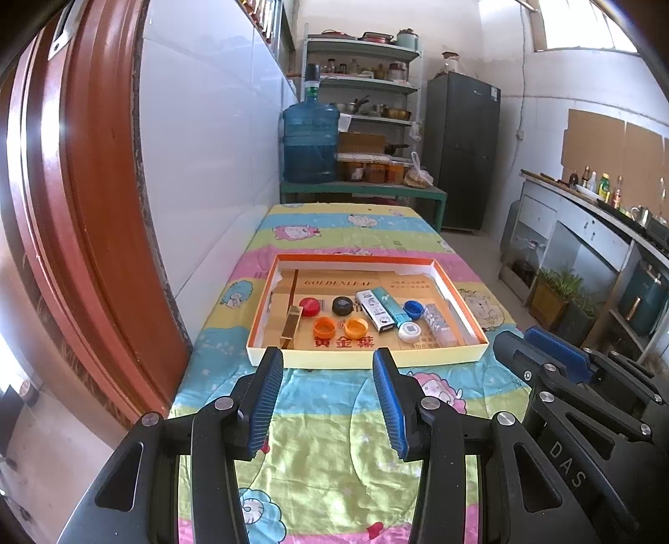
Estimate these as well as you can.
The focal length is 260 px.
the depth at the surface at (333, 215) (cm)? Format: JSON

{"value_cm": 75.9}

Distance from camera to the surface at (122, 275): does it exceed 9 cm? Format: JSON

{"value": true}

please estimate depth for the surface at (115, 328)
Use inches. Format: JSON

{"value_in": 6.9}

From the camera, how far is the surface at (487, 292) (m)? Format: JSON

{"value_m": 0.446}

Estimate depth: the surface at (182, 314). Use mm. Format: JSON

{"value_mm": 286}

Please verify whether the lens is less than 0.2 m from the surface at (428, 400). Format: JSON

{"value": true}

